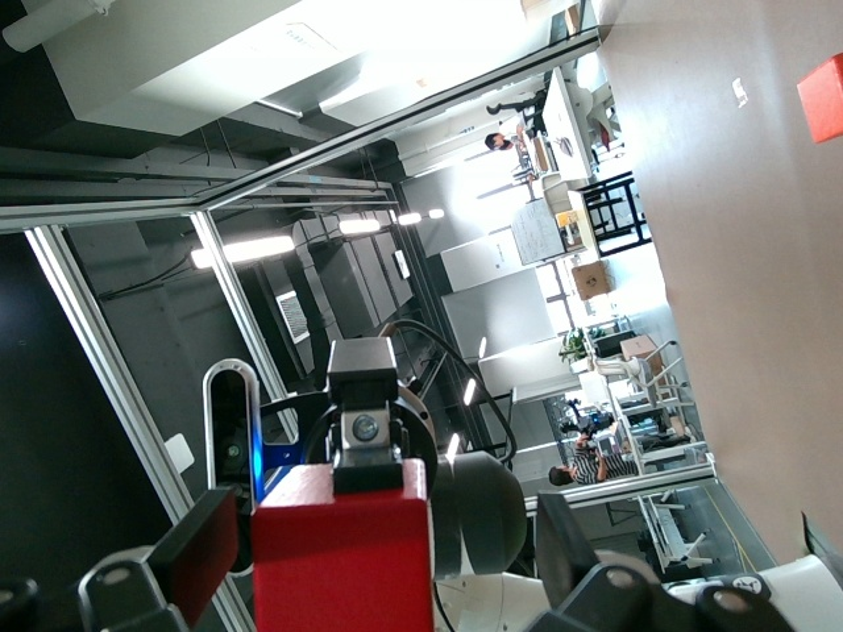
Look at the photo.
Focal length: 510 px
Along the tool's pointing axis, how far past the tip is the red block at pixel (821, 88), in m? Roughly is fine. about 0.22 m
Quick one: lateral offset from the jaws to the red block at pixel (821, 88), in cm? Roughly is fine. 29 cm to the right
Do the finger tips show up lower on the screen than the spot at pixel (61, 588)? no
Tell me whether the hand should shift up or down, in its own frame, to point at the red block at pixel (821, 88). up
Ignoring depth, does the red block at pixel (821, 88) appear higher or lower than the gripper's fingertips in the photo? higher
